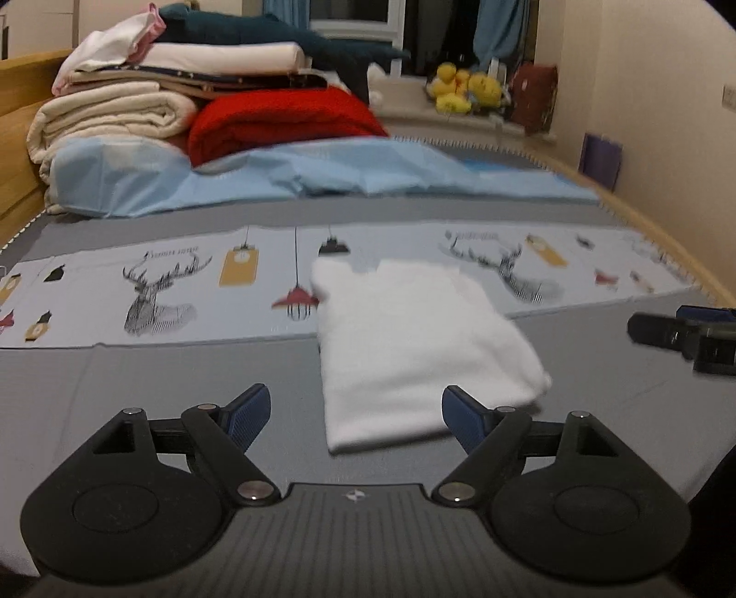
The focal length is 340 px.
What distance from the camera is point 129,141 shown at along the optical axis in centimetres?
68.6

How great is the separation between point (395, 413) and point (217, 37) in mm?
1139

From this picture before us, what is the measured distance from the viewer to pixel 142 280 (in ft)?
1.714

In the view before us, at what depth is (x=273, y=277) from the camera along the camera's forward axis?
54.4 centimetres

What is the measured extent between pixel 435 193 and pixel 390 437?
71.0 centimetres

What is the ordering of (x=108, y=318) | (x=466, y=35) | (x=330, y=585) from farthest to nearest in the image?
(x=466, y=35) → (x=108, y=318) → (x=330, y=585)

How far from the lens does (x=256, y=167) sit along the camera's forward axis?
32.36 inches

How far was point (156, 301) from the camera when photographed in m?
0.480

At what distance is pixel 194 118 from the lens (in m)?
0.795

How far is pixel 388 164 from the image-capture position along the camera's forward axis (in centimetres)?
83.8

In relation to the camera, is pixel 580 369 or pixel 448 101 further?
pixel 448 101

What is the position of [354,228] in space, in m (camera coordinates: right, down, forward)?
(-0.007, -0.160, 0.686)

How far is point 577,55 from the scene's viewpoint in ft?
3.529

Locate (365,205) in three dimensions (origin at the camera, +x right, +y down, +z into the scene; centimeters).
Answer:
(1.9, -24.2, 78.8)

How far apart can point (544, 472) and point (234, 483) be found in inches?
2.59

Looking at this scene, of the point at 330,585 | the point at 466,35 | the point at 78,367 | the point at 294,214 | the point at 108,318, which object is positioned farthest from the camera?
the point at 466,35

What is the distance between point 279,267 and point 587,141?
1504 mm

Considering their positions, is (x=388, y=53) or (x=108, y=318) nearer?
(x=108, y=318)

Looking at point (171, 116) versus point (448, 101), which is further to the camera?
point (448, 101)

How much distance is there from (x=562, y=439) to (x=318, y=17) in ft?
7.922

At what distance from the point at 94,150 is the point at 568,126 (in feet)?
6.400

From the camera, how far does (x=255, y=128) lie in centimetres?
77.9

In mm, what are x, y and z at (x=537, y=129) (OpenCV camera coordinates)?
(874, -869, 1342)
